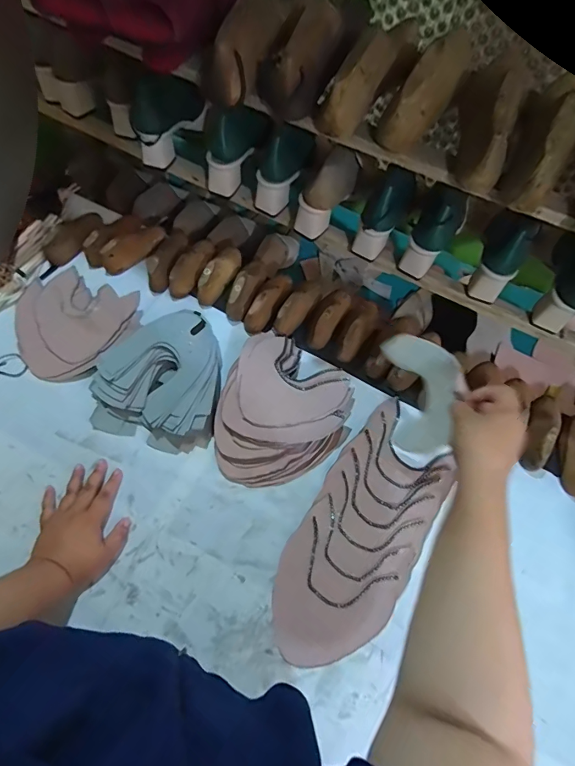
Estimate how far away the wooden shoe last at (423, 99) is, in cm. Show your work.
Edge pixels: (467, 32), (387, 150)
Physical span ≈ 17.8 cm
Apparent span = √((467 − 387)² + (150 − 32)²) = 143 px
Focal length ≈ 420 px
Depth = focal length × physical span / apparent span = 420 × 17.8 / 143 = 52.3 cm
